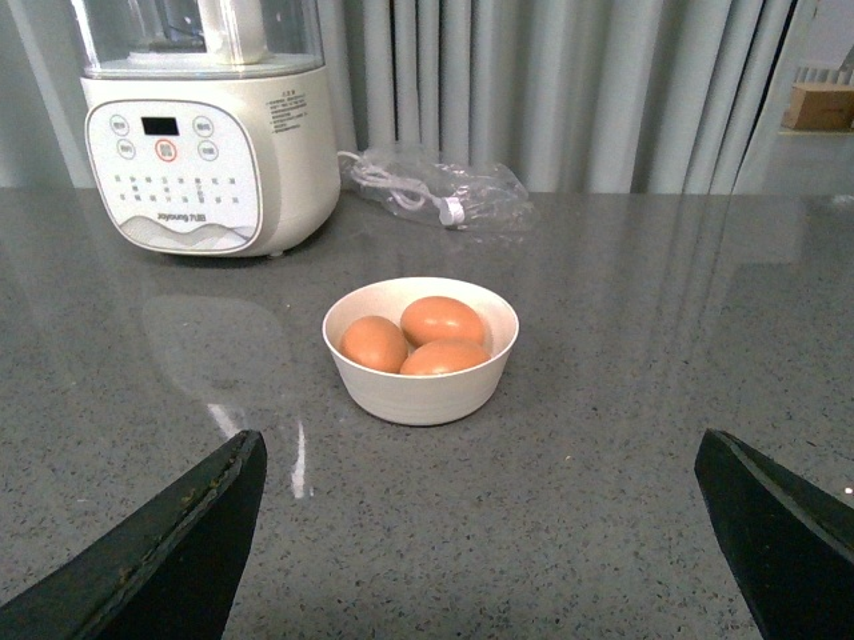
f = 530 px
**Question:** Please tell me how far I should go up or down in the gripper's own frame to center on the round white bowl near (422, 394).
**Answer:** 4.2 in down

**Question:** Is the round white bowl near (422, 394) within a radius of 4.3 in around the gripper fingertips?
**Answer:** No

